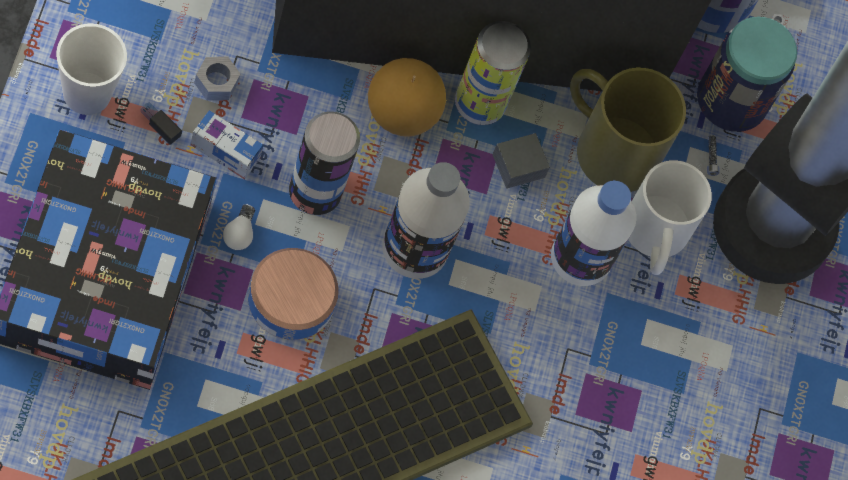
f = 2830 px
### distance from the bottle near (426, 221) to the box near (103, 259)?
0.3 metres.

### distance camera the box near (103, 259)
2.7 metres.

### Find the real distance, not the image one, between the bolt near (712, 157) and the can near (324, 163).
0.4 metres.

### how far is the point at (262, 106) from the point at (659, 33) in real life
0.4 metres.

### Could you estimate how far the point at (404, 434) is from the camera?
2.7 metres.

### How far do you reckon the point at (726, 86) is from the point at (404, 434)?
0.5 metres.

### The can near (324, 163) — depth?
2.7 metres.

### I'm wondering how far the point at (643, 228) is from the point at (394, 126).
0.3 metres.

